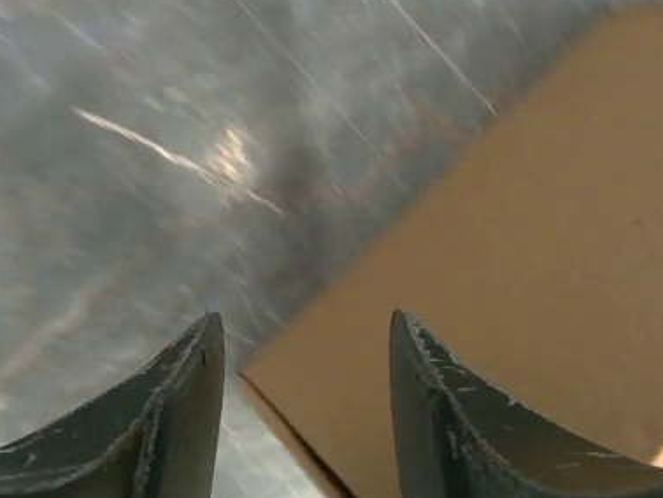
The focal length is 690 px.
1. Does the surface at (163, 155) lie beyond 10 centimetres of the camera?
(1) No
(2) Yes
(2)
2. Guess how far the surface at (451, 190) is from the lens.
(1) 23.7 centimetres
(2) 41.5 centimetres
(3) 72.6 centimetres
(1)
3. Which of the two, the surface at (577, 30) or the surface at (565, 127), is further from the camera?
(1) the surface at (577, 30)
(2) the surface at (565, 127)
(1)
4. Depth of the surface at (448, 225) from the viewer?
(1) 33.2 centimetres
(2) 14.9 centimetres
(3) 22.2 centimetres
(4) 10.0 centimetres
(3)
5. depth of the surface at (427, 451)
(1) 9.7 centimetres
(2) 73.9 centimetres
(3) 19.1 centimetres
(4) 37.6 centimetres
(1)
